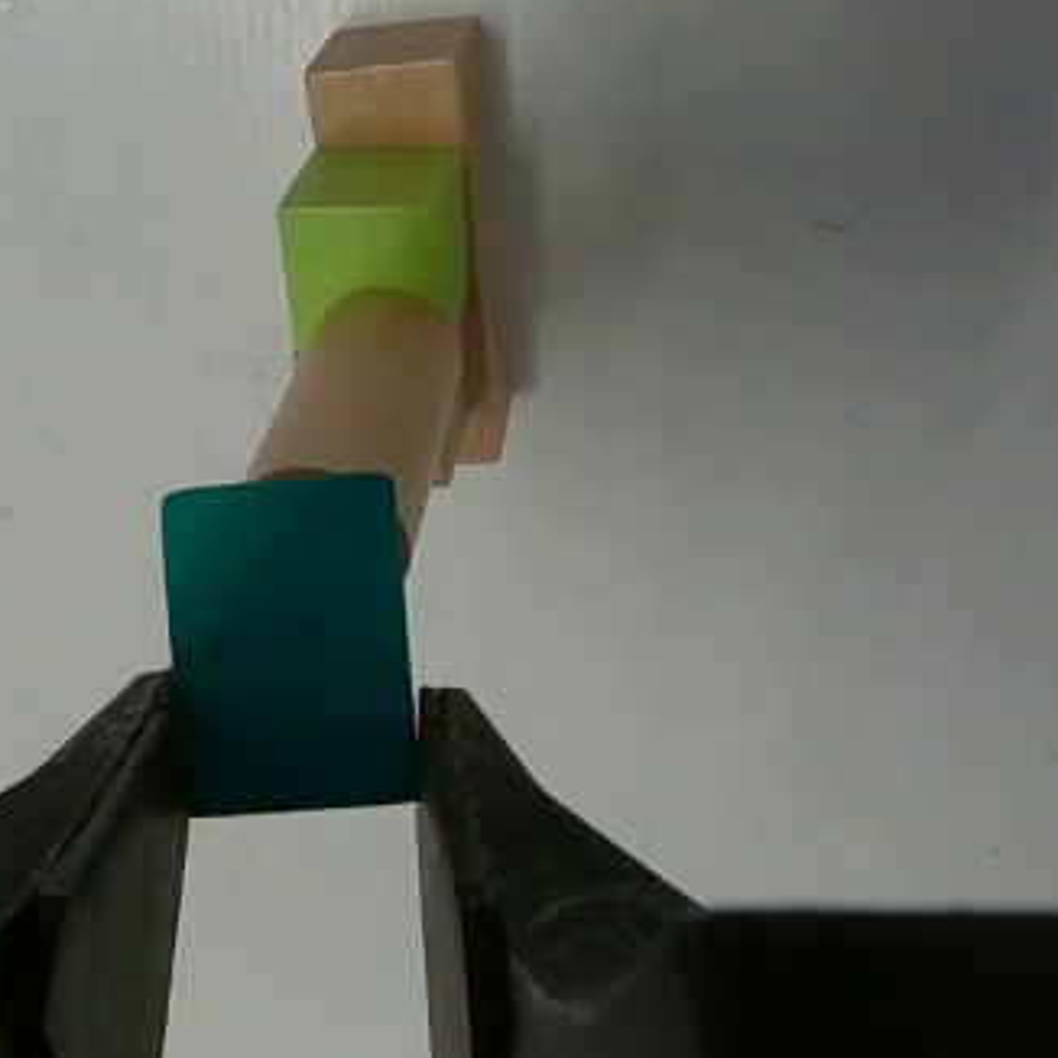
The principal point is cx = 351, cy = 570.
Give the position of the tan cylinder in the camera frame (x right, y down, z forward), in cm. (0.4, -2.8, 17.8)
